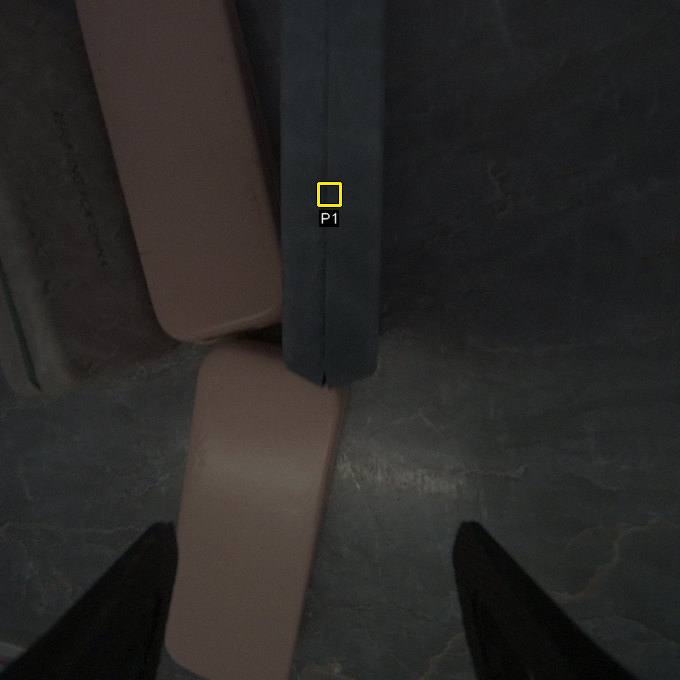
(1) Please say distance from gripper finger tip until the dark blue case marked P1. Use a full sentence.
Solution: Measured at the fingertips, my distance to the dark blue case marked P1 is 9.6 centimeters.
